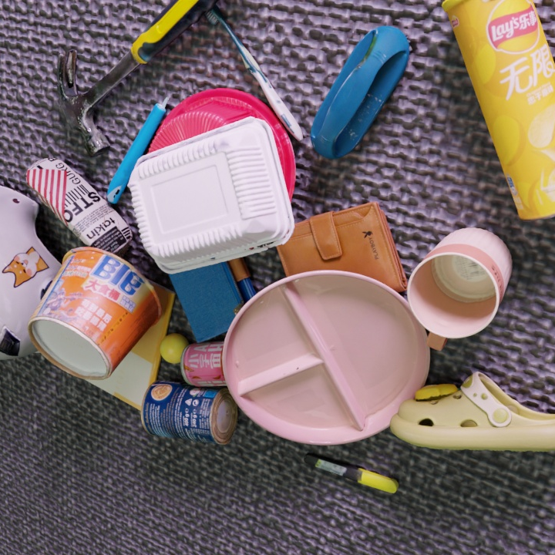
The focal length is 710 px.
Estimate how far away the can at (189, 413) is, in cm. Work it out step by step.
Opposite edges: (141, 407), (237, 419)
Actual size across the view ~ 12.8 cm
Size in the image = sqrt((237 - 141)**2 + (419 - 407)**2) = 97 px
Distance = focal length * actual size / size in the image = 710 * 12.8 / 97 = 93.7 cm
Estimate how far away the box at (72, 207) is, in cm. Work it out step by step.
Opposite edges: (34, 162), (124, 252)
Actual size across the view ~ 16.9 cm
Size in the image = sqrt((124 - 34)**2 + (252 - 162)**2) = 127 px
Distance = focal length * actual size / size in the image = 710 * 16.9 / 127 = 94.5 cm
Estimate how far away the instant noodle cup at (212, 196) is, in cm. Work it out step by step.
Opposite edges: (135, 216), (284, 177)
Actual size across the view ~ 16.2 cm
Size in the image = sqrt((284 - 135)**2 + (216 - 177)**2) = 154 px
Distance = focal length * actual size / size in the image = 710 * 16.2 / 154 = 74.7 cm
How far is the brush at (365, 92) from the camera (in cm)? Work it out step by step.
Opposite edges: (397, 27), (320, 155)
Actual size across the view ~ 14.8 cm
Size in the image = sqrt((397 - 320)**2 + (155 - 27)**2) = 149 px
Distance = focal length * actual size / size in the image = 710 * 14.8 / 149 = 70.5 cm
